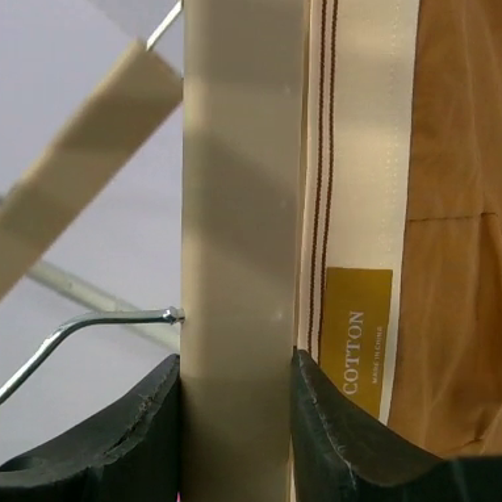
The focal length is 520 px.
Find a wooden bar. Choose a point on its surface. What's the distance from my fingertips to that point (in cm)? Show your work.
Where the fingertips would meet: pixel (238, 364), depth ≈ 14.9 cm
Wooden bar: pixel (246, 24), depth ≈ 11.1 cm
Ahead = object depth - fingertip depth = 11.1 - 14.9 = -3.8 cm
Right of the fingertips ≈ 0.3 cm
Down from the fingertips ≈ -7.8 cm
Distance = √(ahead² + right² + down²) = √((-3.8)² + 0.3² + (-7.8)²) = 8.7 cm
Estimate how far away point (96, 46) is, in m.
0.649
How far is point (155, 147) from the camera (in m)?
0.719
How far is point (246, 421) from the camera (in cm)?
12.3
